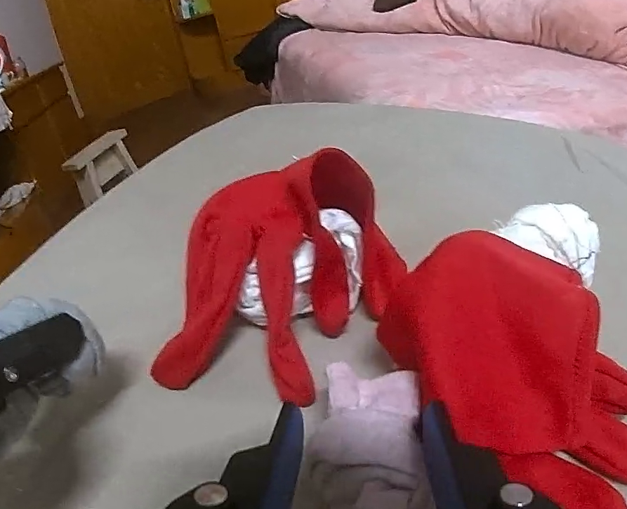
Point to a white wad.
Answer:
(303, 272)

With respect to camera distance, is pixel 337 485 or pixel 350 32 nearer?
pixel 337 485

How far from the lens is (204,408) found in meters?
0.174

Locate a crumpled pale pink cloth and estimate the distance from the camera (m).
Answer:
(370,455), 0.103 m

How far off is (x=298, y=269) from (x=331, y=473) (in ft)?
0.301

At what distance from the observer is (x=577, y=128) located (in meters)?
0.511

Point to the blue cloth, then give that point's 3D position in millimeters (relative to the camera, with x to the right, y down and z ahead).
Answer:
[33,314], at (-113, 20, 144)

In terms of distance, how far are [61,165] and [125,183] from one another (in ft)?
5.422

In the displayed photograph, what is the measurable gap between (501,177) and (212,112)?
2523 millimetres

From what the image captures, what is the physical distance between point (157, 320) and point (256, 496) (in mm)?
172

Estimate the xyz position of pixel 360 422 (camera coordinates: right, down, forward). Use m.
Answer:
(0.012, 0.046, 0.112)

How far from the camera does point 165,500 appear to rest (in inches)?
5.55

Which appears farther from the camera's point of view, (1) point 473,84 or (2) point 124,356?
(1) point 473,84

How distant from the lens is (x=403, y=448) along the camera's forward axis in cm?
10.3

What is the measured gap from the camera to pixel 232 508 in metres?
0.071

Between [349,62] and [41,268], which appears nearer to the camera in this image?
[41,268]

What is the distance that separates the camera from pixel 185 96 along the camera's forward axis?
309.9cm

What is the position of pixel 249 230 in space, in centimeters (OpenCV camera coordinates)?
(-2.7, -1.0, 18.3)

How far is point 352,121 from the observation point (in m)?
0.405

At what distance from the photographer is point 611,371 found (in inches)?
4.74
